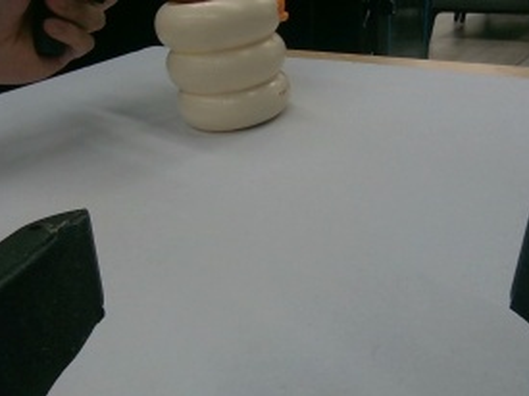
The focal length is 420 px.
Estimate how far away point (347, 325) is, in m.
0.171
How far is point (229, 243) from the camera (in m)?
0.229
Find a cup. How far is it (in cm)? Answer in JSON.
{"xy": [226, 62], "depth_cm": 32.3}
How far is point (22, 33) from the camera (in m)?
0.331
